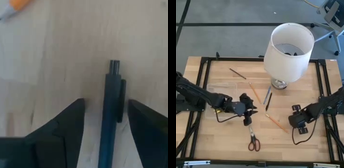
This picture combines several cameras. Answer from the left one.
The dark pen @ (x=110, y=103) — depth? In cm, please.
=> 9.5 cm
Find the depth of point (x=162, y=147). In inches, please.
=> 2.5 in
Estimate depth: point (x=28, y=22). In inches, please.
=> 3.7 in
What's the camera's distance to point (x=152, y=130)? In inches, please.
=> 2.8 in
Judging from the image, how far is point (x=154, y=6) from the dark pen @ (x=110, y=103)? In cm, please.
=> 6.3 cm
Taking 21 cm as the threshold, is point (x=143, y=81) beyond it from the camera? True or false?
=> False
